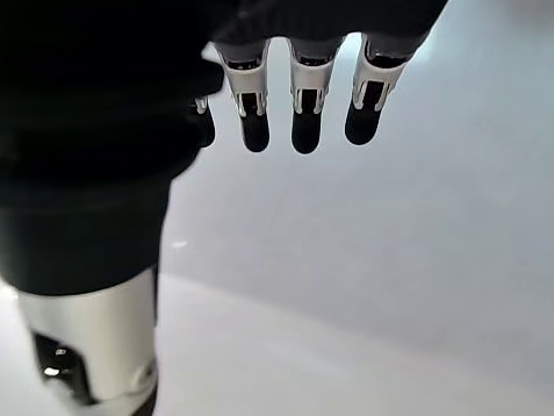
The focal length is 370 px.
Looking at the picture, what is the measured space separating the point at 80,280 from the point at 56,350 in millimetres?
77

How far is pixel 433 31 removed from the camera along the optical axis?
39.54 inches

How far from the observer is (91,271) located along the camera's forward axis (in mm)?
73

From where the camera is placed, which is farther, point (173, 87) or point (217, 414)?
point (217, 414)

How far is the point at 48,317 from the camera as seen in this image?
4.65 inches

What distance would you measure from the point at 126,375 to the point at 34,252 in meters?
0.10

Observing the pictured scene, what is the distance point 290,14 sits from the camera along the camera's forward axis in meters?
0.07

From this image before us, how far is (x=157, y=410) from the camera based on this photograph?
0.71m

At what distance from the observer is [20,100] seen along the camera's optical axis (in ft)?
0.16

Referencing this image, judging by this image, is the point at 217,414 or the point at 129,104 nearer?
the point at 129,104

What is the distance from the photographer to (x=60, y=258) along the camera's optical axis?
0.07 m

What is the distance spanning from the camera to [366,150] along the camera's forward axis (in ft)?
3.50

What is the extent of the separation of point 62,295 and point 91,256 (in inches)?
2.26

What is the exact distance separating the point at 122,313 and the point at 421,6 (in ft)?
0.40

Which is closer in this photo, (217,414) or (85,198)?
(85,198)

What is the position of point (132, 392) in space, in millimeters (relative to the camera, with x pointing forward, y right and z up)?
(147, -60, -77)

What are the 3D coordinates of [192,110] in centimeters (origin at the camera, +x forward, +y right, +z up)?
(6.5, -1.5, 1.7)

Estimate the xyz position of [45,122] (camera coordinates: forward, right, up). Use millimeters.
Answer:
(51, -32, 12)

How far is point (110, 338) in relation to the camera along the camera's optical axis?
12.9 cm

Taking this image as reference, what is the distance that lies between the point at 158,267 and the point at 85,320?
3.0 centimetres

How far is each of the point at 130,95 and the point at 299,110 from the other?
122 millimetres
